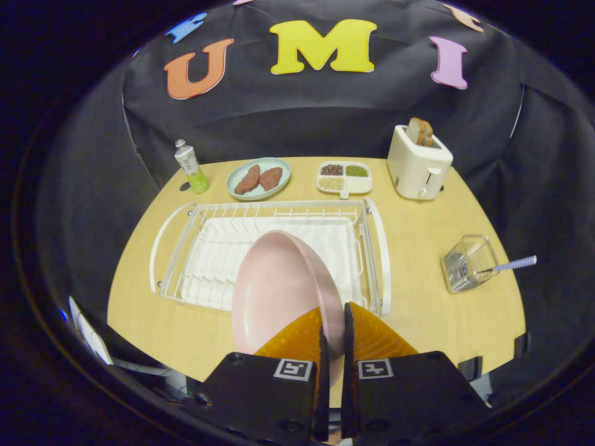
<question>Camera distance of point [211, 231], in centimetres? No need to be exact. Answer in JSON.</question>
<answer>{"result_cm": 48}</answer>
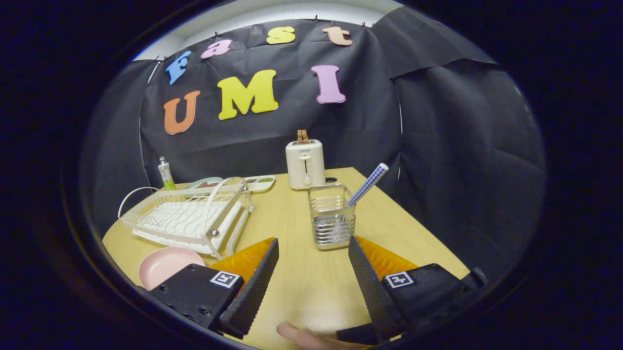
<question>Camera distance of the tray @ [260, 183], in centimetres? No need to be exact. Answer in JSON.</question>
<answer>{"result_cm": 62}</answer>
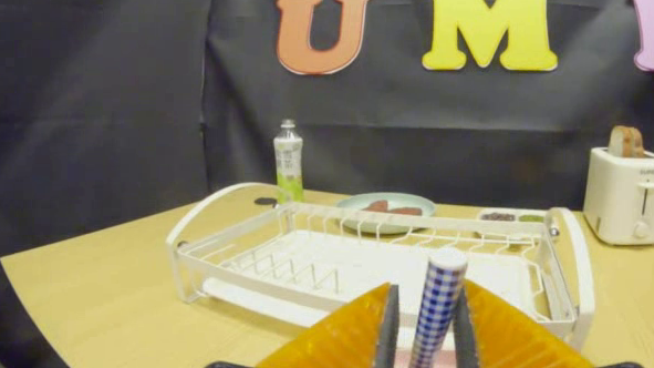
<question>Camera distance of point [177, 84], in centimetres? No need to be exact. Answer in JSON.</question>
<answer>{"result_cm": 99}</answer>
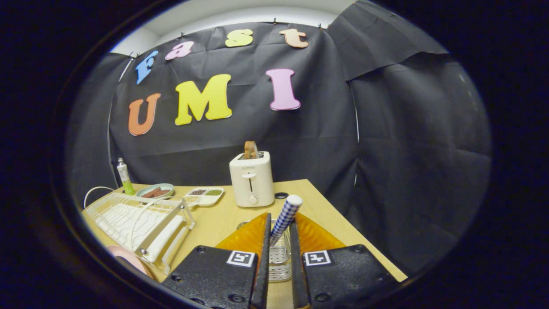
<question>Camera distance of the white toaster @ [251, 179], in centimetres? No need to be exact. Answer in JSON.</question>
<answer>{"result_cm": 39}</answer>
